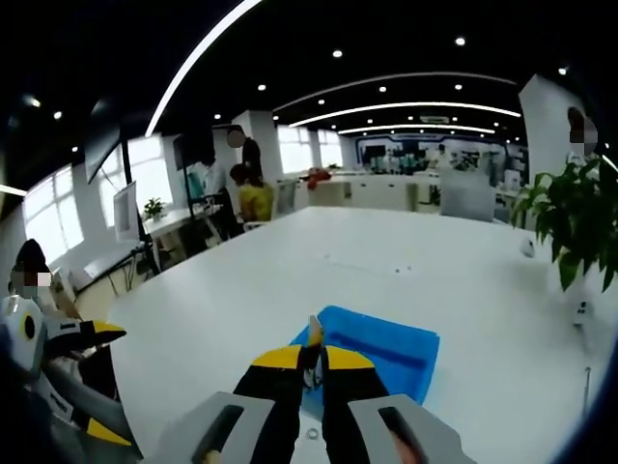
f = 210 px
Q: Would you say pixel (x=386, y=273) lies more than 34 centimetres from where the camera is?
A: Yes.
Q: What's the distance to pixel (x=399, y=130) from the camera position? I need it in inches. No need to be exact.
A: 182 inches.
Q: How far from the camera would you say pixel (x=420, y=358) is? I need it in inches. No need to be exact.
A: 9 inches.
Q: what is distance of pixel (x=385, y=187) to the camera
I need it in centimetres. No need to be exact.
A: 239 centimetres.
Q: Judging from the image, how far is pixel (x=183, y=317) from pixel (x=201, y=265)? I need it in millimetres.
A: 282 millimetres.
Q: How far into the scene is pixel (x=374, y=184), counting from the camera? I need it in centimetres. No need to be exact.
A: 247 centimetres.
